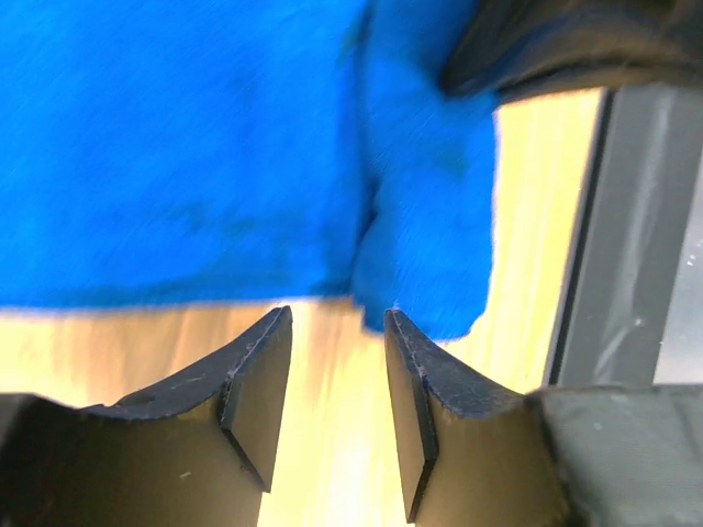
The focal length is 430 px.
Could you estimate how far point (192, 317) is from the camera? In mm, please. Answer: about 173 millimeters
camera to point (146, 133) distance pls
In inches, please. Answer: about 6.0 inches
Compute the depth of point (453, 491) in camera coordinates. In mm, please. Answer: about 81 millimeters
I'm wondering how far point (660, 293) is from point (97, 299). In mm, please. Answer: about 391 millimeters
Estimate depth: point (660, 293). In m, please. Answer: about 0.345 meters
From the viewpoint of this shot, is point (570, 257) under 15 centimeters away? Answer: nope
